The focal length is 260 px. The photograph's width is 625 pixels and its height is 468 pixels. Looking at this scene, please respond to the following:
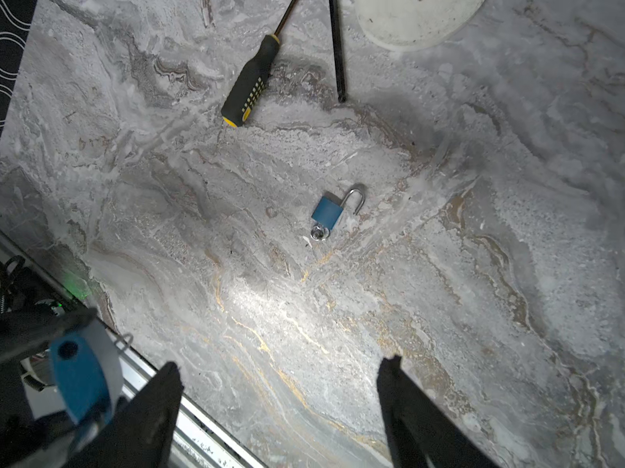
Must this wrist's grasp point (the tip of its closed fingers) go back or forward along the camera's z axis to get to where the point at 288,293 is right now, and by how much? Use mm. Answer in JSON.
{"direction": "forward", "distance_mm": 197}

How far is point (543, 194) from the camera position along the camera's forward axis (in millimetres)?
249

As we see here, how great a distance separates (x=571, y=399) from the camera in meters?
0.255

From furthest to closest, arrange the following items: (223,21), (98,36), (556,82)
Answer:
(98,36) > (223,21) > (556,82)

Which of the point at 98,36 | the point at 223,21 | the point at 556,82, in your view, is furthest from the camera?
the point at 98,36

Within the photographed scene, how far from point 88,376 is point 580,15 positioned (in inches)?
15.67

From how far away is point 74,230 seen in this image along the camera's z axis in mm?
341

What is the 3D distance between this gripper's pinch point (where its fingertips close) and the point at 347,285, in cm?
19.2

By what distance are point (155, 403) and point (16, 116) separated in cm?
55.0

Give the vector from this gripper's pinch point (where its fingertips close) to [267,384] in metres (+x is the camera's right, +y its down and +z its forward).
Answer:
(-0.040, 0.115, 0.207)

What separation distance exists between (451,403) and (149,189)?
0.401 metres

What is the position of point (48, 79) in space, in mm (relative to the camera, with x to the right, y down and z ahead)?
(-393, -216, 336)

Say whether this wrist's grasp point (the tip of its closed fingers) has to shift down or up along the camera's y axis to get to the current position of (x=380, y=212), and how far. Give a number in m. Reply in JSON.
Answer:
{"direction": "up", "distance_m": 0.069}

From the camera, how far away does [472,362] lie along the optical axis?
265mm

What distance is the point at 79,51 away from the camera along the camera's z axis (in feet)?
1.064

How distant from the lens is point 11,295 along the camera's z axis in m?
0.348

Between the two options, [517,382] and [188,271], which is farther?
[188,271]

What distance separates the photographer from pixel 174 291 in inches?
12.47

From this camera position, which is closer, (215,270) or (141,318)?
(215,270)

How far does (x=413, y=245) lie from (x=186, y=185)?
26.5 cm

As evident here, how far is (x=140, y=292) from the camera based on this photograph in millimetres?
326

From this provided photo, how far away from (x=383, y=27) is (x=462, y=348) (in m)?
0.290

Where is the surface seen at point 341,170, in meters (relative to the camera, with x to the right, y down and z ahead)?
(0.027, -0.062, 0.275)

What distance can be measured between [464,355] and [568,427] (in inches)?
3.52

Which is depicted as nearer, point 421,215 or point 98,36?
point 421,215

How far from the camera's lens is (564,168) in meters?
0.246

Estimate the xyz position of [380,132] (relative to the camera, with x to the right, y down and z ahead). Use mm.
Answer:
(64, -95, 267)
